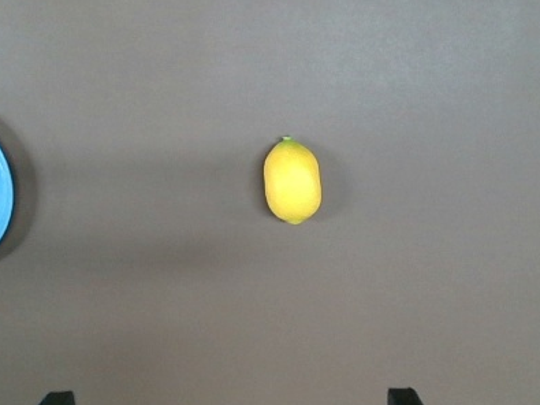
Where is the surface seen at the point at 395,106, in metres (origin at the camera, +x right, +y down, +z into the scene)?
(0.138, -0.106, 0.581)

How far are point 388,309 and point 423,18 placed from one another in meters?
0.331

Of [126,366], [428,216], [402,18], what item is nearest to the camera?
[402,18]

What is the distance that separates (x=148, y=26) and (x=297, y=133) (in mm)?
198

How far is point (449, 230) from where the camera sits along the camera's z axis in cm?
60.7

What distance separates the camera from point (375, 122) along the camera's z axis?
0.585 meters

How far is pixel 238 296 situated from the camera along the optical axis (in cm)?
62.9

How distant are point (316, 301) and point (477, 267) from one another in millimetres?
192

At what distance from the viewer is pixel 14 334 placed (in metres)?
0.647

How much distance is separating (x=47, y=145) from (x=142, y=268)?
0.585ft

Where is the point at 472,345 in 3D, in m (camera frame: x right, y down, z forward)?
(0.243, 0.172, 0.634)

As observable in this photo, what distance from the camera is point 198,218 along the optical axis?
612mm

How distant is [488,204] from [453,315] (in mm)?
138

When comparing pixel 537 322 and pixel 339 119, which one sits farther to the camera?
pixel 537 322

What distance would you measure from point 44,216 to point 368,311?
0.397 m

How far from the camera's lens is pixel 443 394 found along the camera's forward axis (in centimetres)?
64.7

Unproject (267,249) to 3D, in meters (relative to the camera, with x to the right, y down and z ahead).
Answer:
(-0.003, 0.055, 0.617)

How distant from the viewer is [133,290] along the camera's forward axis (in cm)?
63.1

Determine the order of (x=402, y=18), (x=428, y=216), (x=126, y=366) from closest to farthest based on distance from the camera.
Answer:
(x=402, y=18), (x=428, y=216), (x=126, y=366)

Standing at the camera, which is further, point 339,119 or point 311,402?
point 311,402

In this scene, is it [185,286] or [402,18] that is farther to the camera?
[185,286]

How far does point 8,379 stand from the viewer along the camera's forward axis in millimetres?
659

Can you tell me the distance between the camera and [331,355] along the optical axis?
0.641 metres
